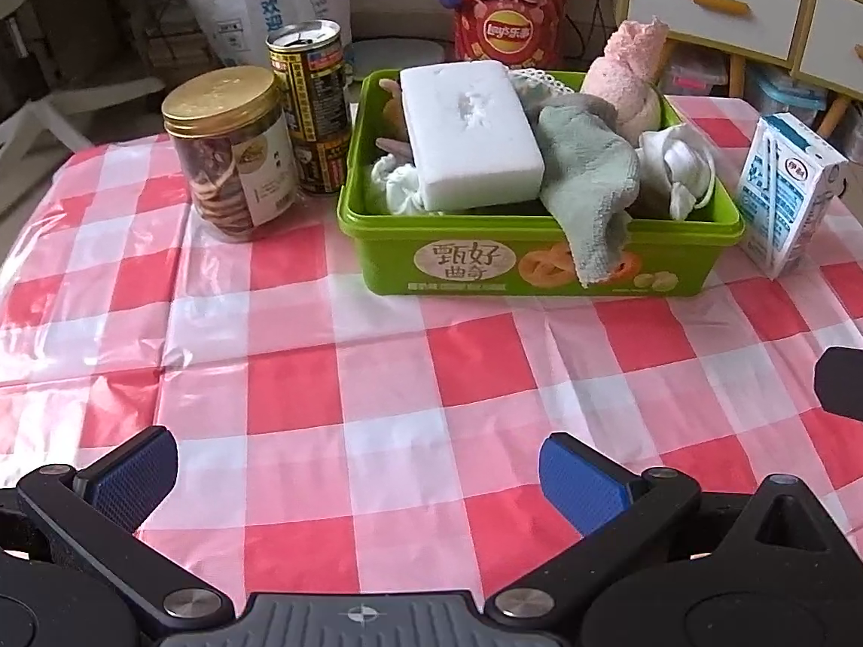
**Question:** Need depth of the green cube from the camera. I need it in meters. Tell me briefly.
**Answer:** There isn't a green cube in this view.

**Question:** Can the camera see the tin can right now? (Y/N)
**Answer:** Y

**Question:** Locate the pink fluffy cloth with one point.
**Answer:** (627, 78)

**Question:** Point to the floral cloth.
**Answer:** I don't see the floral cloth anywhere in the frame.

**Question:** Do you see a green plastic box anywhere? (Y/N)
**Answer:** Y

